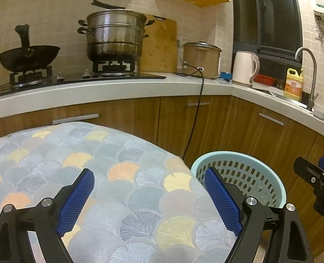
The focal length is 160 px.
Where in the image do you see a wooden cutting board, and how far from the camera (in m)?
(162,45), 1.016 m

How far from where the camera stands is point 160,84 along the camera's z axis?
1.687ft

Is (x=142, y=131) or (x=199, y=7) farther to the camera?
(x=199, y=7)

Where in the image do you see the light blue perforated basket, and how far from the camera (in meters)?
(273, 188), 0.329 meters

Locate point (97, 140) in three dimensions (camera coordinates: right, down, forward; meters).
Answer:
(-0.143, 0.019, 0.323)

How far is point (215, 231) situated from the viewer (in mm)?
165

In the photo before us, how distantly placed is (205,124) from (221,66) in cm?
78.2

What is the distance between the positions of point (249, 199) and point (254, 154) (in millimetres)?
774

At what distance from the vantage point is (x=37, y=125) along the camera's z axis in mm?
342

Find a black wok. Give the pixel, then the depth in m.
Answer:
(29, 55), 0.354 m

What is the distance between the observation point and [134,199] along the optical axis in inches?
7.97

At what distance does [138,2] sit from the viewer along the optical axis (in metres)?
0.81

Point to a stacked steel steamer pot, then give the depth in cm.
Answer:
(115, 34), 54.8 cm

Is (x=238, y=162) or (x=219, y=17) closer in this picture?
(x=238, y=162)

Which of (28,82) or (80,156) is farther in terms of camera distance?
(28,82)

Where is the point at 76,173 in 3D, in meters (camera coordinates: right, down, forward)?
(-0.143, 0.072, 0.227)

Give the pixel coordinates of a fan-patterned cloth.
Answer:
[53, 163]

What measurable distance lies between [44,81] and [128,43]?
1.281 ft

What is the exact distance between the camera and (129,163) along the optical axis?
272mm

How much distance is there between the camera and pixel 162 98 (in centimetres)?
55.5

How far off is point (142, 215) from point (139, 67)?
0.98 m

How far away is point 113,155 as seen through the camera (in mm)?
284
